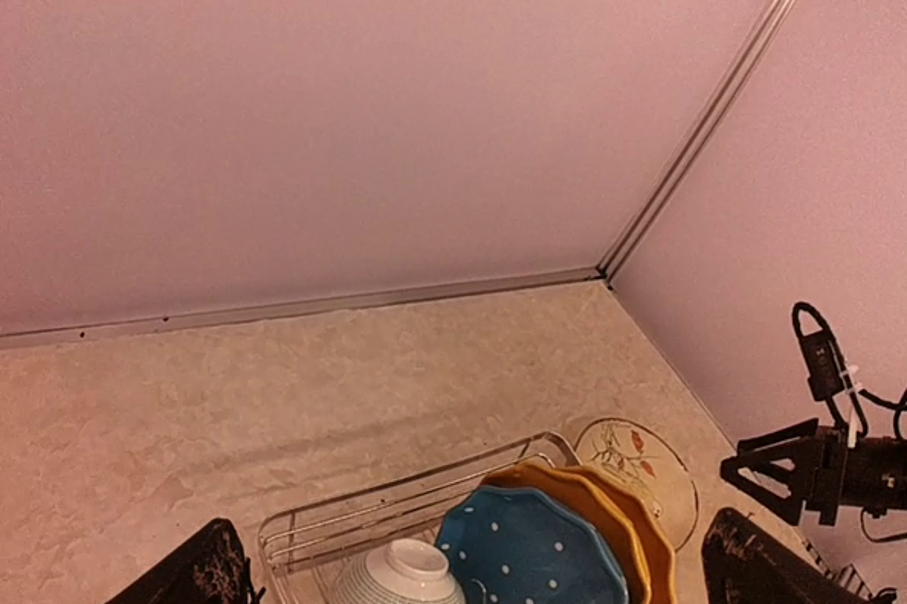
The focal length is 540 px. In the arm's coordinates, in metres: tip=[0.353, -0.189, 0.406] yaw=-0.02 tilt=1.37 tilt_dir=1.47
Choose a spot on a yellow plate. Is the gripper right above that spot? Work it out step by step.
Yellow plate: at (571, 488)
Spot straight below the gripper: below the image
Gap right in the image ≈ 0.169 m
Gap up in the image ≈ 0.156 m
Image right, in the arm's axes = (cos(yaw), sin(yaw)) = (cos(-0.02), sin(-0.02)) = (1.000, -0.020)
Image up, in the arm's axes = (-sin(yaw), cos(yaw)) = (0.020, 1.000)
Move = gap right * image right + gap up * image up = 0.169 * (1.000, -0.020) + 0.156 * (0.020, 1.000) = (0.172, 0.153) m
Goal = tip + move = (0.353, -0.189) + (0.172, 0.153) = (0.525, -0.036) m
Distance to move = sqrt(0.172^2 + 0.153^2) = 0.230 m
Lined up (within 0.02 m)? 0.230 >= 0.02, so no
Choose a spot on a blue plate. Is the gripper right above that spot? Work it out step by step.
Blue plate: at (541, 578)
Spot straight below the gripper: below the image
Gap right in the image ≈ 0.168 m
Gap up in the image ≈ 0.103 m
Image right, in the arm's axes = (cos(yaw), sin(yaw)) = (cos(-0.02), sin(-0.02)) = (1.000, -0.020)
Image up, in the arm's axes = (-sin(yaw), cos(yaw)) = (0.020, 1.000)
Move = gap right * image right + gap up * image up = 0.168 * (1.000, -0.020) + 0.103 * (0.020, 1.000) = (0.170, 0.100) m
Goal = tip + move = (0.353, -0.189) + (0.170, 0.100) = (0.523, -0.089) m
Distance to move = sqrt(0.170^2 + 0.100^2) = 0.197 m
Lined up (within 0.02 m)? 0.197 >= 0.02, so no
